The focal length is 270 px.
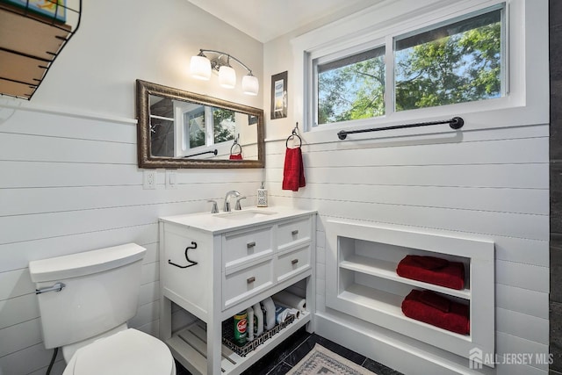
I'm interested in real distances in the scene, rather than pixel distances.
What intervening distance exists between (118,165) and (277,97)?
134cm

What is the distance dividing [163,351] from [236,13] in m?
2.19

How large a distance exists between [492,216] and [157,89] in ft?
6.71

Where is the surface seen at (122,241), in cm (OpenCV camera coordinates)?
(-93, 31, 155)

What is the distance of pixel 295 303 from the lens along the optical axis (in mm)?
2043

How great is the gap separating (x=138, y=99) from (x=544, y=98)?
2106 millimetres

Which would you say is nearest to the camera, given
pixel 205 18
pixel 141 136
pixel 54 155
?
pixel 54 155

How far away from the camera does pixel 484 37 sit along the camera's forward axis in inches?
58.1

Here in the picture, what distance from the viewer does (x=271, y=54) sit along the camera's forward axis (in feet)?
7.66

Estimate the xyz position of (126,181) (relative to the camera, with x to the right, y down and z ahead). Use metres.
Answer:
(-0.91, -0.04, 1.57)

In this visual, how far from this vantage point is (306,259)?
1954 mm

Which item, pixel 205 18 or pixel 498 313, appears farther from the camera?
pixel 205 18

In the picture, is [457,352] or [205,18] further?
[205,18]

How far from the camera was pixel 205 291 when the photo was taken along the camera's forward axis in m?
1.38

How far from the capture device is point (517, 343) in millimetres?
1312

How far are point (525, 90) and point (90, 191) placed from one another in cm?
226

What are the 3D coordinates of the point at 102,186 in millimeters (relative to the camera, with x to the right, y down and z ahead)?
(-993, -5, 1473)

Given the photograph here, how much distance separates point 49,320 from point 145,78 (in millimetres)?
1347

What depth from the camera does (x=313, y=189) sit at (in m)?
2.05

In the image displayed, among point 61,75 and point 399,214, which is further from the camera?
point 399,214

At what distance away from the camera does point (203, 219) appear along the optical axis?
1.65 m

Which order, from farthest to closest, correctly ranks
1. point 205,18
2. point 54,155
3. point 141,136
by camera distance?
point 205,18 → point 141,136 → point 54,155

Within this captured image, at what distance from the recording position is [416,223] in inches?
63.4
